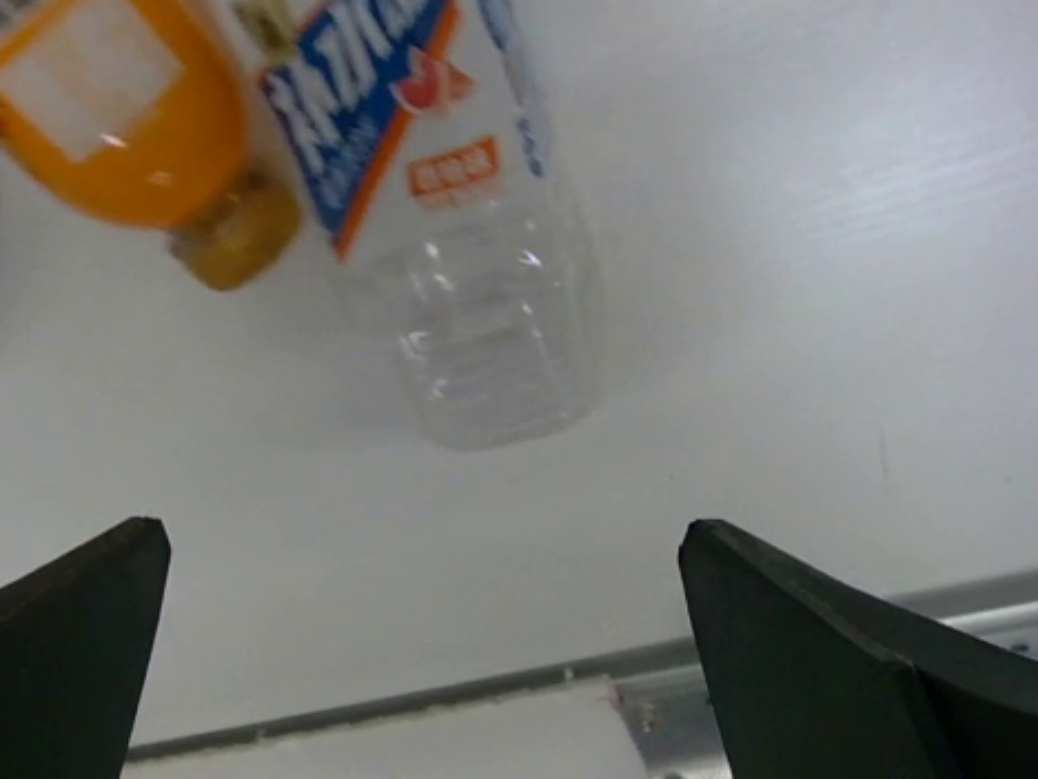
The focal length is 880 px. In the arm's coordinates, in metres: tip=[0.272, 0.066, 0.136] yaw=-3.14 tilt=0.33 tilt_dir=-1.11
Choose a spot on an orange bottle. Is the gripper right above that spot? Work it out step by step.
Orange bottle: pixel (18, 1)
Spot straight below the gripper: (474, 302)
Offset right in the image ~ -0.105 m
Offset up in the image ~ 0.070 m
Image right, in the arm's axes = (cos(yaw), sin(yaw)) = (cos(-3.14), sin(-3.14)) = (-1.000, -0.002)
Image up, in the arm's axes = (-sin(yaw), cos(yaw)) = (0.002, -1.000)
Move = offset right * image right + offset up * image up = -0.105 * (-1.000, -0.002) + 0.070 * (0.002, -1.000) = (0.105, -0.070) m
Target = tip + move = (0.272, 0.066) + (0.105, -0.070) = (0.377, -0.004) m
Distance to move = sqrt(0.105**2 + (-0.070)**2) = 0.126 m
Lined up (within 0.02 m)? 0.126 >= 0.02, so no
